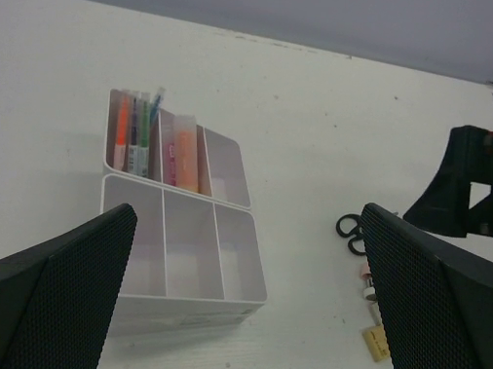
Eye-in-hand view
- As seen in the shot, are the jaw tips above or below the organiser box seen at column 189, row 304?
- above
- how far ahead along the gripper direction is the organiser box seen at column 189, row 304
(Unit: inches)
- about 1.4 inches
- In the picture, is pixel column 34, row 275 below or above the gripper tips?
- below
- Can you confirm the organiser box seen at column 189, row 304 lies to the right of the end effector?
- no
